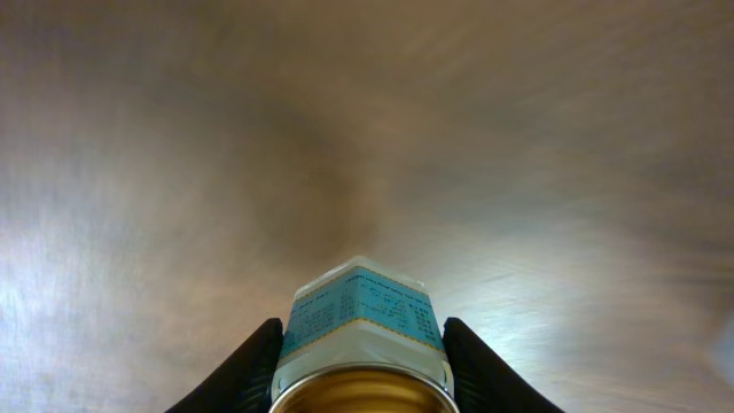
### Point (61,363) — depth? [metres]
0.138 metres

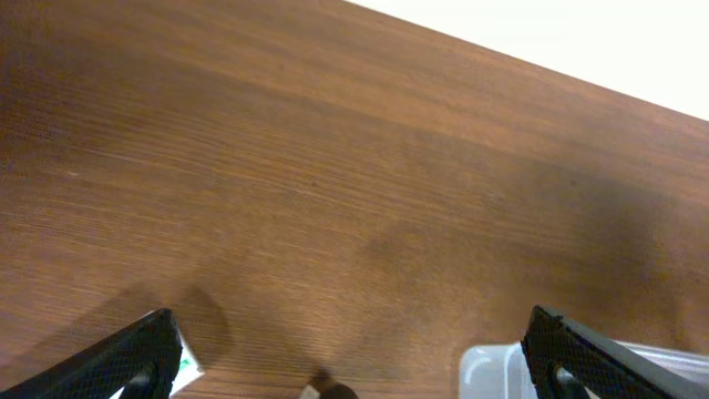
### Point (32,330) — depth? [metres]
0.235 metres

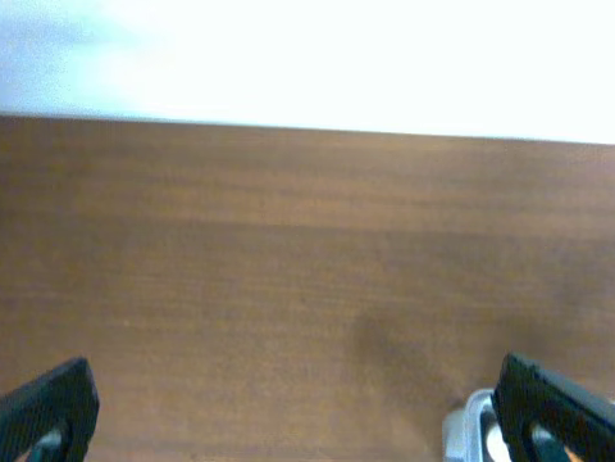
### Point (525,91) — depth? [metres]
0.496 metres

